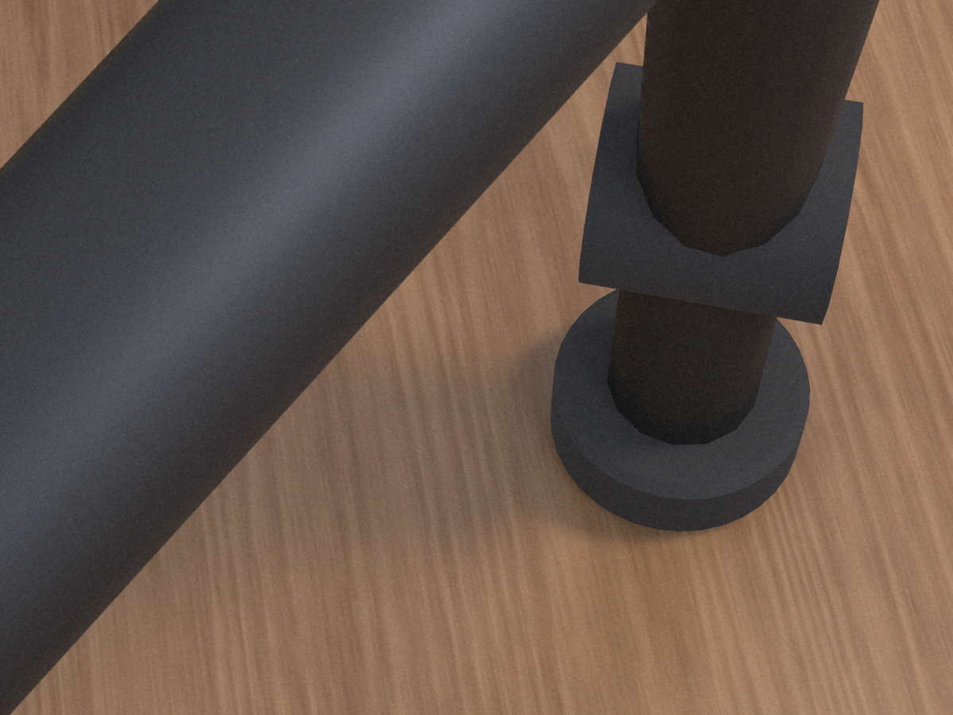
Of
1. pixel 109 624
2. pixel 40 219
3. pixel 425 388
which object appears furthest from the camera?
pixel 425 388

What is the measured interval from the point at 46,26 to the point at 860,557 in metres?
0.424

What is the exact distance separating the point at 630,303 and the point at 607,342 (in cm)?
7.9

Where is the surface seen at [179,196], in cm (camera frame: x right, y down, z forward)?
(-4.3, -2.3, 30.3)

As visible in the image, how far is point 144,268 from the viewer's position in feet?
0.992

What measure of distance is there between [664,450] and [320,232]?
0.493m

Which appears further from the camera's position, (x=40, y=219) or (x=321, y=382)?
(x=321, y=382)

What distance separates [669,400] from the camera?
76.6 centimetres

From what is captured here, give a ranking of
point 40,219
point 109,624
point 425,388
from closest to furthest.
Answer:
point 40,219, point 109,624, point 425,388

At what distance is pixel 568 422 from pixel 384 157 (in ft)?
1.619

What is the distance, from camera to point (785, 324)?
2.825 ft

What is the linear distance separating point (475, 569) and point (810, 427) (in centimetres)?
14.7

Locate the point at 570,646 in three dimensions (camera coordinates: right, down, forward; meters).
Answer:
(0.035, 0.108, 0.787)

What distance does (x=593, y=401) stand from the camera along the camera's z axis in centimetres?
80.1

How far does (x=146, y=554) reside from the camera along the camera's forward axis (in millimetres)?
324

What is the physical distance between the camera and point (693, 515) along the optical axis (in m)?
0.797

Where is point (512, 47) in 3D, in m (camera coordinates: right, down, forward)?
(0.005, -0.046, 0.315)

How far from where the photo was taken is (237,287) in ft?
1.004

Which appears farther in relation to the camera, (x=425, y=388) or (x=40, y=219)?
(x=425, y=388)

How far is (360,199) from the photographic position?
311 millimetres

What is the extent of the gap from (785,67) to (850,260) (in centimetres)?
37.4

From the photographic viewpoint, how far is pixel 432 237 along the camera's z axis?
1.082ft
